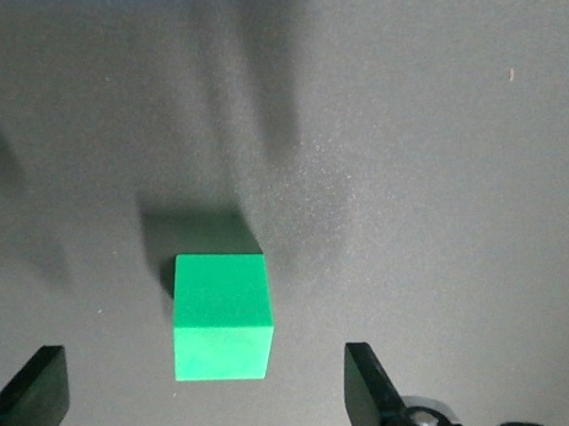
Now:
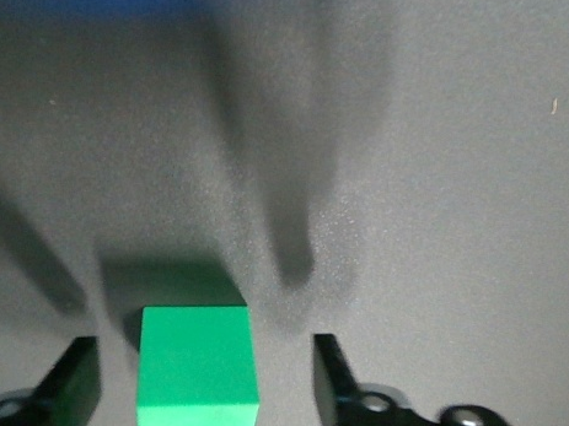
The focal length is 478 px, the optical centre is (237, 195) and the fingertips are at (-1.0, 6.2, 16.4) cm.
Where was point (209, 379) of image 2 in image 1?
[232, 308]
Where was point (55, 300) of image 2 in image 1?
[104, 249]
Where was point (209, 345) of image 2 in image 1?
[231, 284]
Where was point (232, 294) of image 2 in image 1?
[250, 242]
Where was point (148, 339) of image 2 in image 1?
[180, 280]
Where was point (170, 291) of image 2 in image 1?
[198, 240]
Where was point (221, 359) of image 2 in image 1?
[241, 294]
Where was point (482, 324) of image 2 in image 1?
[469, 274]
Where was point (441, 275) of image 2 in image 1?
[429, 226]
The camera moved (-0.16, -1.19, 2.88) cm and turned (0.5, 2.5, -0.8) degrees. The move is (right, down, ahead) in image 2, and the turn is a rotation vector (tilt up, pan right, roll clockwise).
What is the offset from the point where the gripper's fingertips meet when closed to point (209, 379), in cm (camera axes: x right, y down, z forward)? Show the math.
In image 1: (232, 308)
Lens distortion: small
With the camera's turn undone = (232, 308) rotated by (-0.5, -2.5, 0.8) degrees = (209, 312)
Parallax in y = 312 - 379 = -67 px
Pixels from centre = 312 - 195 = 117 px
Depth = (focal length * move down - pixels from centre * move ahead) / parallax = (478 * (-1.19) - 117 * 2.88) / (-67) = (-568.82 - 336.96) / (-67) = -905.78 / (-67) = 13.5 cm
Right of the camera = (x - centre x) * depth / focal length = (209 - 237) * 13.5 / 478 = -0.8 cm
Down from the camera = (y - centre y) * depth / focal length = (379 - 195) * 13.5 / 478 = 5.2 cm
From the fingertips = (right, down, depth) - fingertips = (-0.8, 5.2, 13.5) - (-1.0, 6.2, 16.4) = (0.2, -1.0, -2.9) cm
Is that point where the fingertips would close? maybe
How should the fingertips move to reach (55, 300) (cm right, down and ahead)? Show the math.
In image 1: (104, 249)
Lens distortion: small
With the camera's turn undone = (104, 249) rotated by (-0.5, -2.5, 0.8) degrees = (80, 252)
Parallax in y = 252 - 300 = -48 px
Pixels from centre = 252 - 195 = 57 px
Depth = (focal length * move down - pixels from centre * move ahead) / parallax = (478 * (-1.19) - 57 * 2.88) / (-48) = (-568.82 - 164.16) / (-48) = -732.98 / (-48) = 15.3 cm
Right of the camera = (x - centre x) * depth / focal length = (55 - 237) * 15.3 / 478 = -5.8 cm
Down from the camera = (y - centre y) * depth / focal length = (300 - 195) * 15.3 / 478 = 3.4 cm
From the fingertips = (right, down, depth) - fingertips = (-5.8, 3.4, 15.3) - (-1.0, 6.2, 16.4) = (-4.8, -2.8, -1.1) cm
Is that point where the fingertips would close? no
